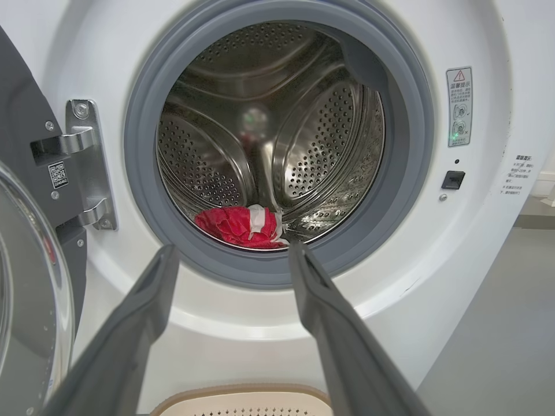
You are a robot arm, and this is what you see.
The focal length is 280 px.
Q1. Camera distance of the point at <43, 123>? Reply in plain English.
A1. The depth is 0.200m.

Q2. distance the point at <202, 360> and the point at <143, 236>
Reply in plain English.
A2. My estimate is 0.203m.

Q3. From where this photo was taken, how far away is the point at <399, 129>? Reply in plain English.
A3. 0.316m.

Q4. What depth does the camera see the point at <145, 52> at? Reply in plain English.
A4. It's about 0.232m away.

